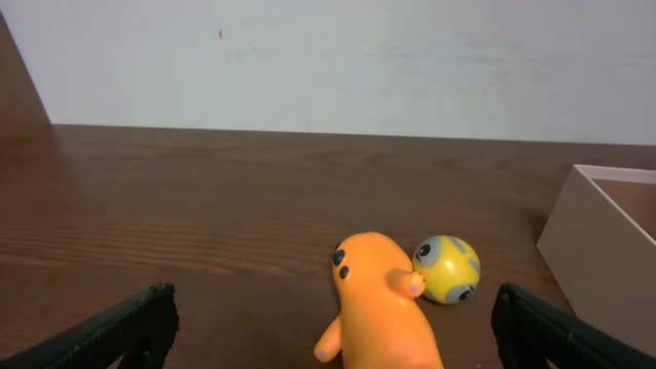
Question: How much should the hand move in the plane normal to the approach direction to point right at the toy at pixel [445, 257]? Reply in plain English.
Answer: The alignment correction needed for the toy at pixel [445, 257] in the tool frame is 0.098 m right and 0.106 m down.

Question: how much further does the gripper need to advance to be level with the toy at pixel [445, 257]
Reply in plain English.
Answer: 0.155 m or so.

